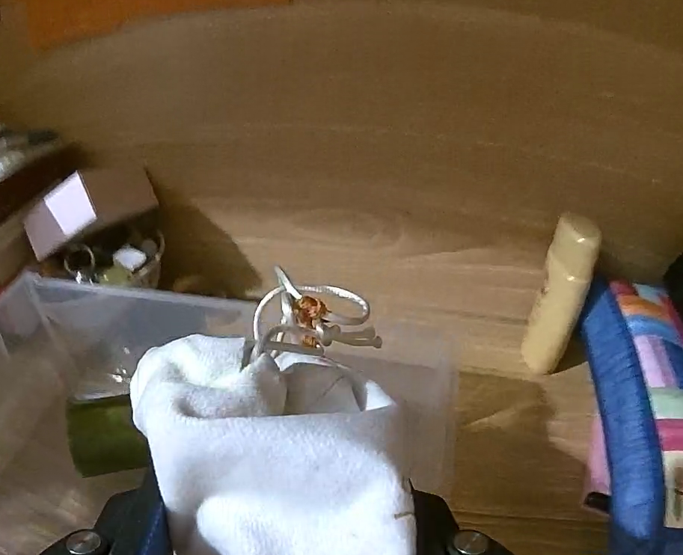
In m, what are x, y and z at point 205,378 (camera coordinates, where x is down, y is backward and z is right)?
(0.021, -0.092, -0.029)

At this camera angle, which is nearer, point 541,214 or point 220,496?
point 220,496

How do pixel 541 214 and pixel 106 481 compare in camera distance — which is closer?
pixel 106 481

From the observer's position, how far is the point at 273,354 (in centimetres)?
10.2

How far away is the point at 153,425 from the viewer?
0.082 metres

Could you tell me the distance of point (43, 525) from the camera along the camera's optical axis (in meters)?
0.178

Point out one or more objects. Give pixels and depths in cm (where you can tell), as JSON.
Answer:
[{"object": "cream bottle", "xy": [561, 293], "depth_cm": 24.6}, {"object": "white cloth drawstring pouch", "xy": [280, 503], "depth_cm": 7.7}, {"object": "patchwork pencil case", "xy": [669, 420]}]

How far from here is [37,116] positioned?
0.968 ft

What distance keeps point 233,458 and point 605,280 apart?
26.3 cm

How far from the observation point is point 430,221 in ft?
0.981

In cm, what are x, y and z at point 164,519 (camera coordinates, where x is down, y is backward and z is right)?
(4.8, -7.8, -3.4)

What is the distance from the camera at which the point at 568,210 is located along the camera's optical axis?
0.271 meters

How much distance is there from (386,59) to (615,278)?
0.193 m

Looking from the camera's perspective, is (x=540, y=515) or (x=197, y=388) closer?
(x=197, y=388)

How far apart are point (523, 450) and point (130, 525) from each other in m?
0.224

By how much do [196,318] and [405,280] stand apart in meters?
0.157

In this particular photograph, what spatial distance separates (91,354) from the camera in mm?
271

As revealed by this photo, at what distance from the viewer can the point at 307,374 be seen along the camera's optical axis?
0.341 feet
